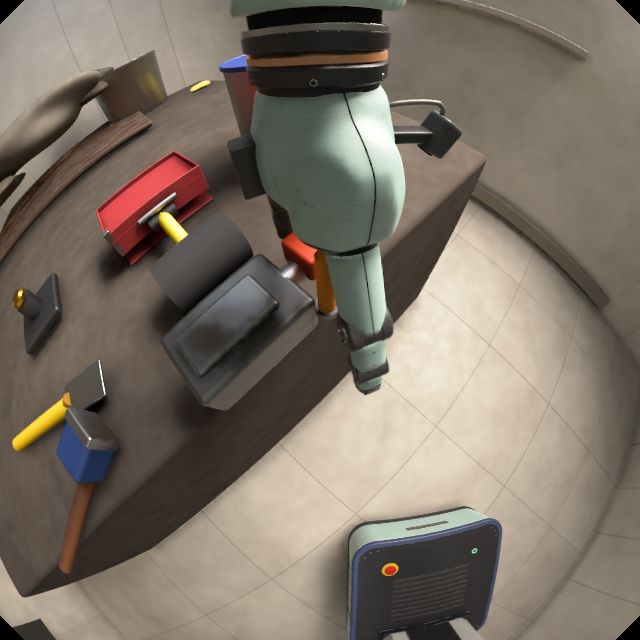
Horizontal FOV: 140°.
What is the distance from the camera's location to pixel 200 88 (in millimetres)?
784

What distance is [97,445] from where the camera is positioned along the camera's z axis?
19.1 cm

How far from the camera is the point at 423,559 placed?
48.7cm

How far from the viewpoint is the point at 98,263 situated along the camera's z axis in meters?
0.367

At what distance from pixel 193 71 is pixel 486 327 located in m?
2.409

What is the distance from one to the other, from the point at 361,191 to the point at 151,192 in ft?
1.324

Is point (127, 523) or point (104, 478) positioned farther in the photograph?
point (127, 523)

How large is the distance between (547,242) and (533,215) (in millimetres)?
183

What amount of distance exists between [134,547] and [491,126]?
7.724ft

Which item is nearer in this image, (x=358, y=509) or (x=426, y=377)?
(x=358, y=509)

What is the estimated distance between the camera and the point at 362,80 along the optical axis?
65 mm

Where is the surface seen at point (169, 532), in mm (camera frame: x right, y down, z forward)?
(-576, 813, 651)

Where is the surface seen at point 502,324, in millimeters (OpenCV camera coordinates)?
(866, 21, 1038)

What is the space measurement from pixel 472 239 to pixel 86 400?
5.362ft

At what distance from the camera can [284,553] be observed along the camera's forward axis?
0.706 m

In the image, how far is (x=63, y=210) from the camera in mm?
489

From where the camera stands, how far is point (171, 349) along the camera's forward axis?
0.668 ft

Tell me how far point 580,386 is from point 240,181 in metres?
1.664

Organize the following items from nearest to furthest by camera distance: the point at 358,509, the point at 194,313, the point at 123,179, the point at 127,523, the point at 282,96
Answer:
the point at 282,96 → the point at 194,313 → the point at 127,523 → the point at 123,179 → the point at 358,509

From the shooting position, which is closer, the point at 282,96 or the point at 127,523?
the point at 282,96

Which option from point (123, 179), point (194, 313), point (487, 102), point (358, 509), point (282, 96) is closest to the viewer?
point (282, 96)

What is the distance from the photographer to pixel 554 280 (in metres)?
1.128

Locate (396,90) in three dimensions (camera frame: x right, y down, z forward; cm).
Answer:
(48.3, -144.9, 115.9)
